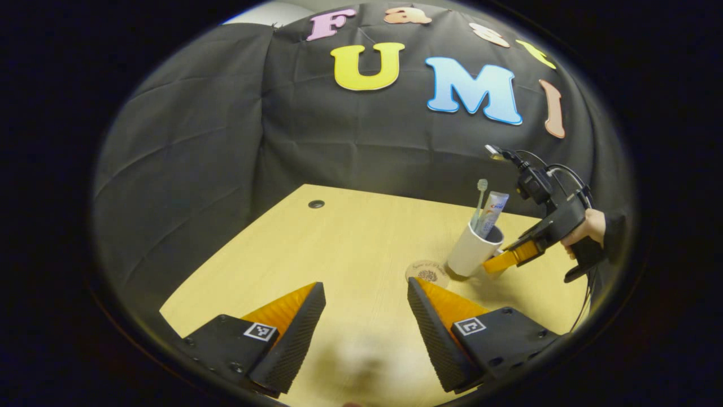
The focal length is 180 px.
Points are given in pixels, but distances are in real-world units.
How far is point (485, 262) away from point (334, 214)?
approximately 0.440 metres
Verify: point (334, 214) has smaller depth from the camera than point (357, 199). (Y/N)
Y
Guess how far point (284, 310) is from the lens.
approximately 0.088 metres
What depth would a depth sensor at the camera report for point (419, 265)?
approximately 0.369 metres
